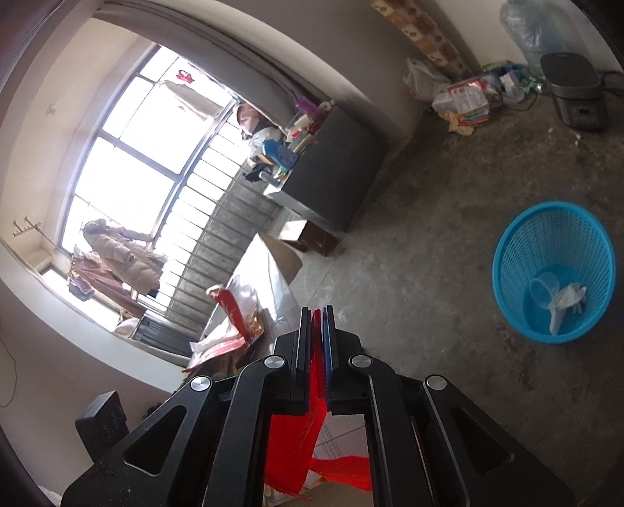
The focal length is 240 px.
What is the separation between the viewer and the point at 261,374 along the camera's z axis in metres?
0.071

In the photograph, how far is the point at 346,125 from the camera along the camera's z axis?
1.108 m

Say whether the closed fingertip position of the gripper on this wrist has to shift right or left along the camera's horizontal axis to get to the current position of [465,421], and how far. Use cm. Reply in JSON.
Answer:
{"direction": "right", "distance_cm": 4.2}

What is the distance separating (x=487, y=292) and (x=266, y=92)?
145.4 centimetres

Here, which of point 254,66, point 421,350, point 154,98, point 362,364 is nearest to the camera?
point 362,364

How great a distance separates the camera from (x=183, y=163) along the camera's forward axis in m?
2.111

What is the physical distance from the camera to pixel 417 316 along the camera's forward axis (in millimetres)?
679

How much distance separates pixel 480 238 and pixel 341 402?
729 millimetres

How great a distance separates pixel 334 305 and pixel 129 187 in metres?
2.493

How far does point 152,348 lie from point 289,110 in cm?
193.3

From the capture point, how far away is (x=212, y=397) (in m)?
0.062

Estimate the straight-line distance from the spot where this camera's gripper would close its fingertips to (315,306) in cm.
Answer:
103.2

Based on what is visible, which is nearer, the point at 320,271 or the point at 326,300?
the point at 326,300

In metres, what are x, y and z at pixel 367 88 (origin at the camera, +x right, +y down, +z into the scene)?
(0.244, -0.852, 0.982)

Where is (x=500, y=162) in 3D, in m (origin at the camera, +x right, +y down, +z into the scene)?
(0.636, -0.331, 0.612)

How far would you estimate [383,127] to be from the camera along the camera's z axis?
1172 mm

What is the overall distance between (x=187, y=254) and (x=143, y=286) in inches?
28.17

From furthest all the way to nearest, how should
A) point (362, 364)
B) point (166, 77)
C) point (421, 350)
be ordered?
point (166, 77) → point (421, 350) → point (362, 364)

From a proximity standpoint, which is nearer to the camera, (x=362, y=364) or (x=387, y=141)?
(x=362, y=364)

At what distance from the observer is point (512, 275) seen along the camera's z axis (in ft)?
1.206

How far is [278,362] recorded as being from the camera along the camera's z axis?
7.8 cm

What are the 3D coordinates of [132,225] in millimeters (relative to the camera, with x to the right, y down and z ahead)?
(-2050, -344, 2034)

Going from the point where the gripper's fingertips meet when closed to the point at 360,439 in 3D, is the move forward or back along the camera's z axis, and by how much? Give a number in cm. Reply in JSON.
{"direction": "forward", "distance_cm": 4.4}

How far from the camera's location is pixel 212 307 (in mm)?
2626

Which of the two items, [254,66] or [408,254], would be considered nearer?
[408,254]

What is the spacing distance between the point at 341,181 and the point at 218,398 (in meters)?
1.180

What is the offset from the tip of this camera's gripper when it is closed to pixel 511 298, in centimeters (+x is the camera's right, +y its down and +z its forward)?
(36.9, 4.4, 21.9)
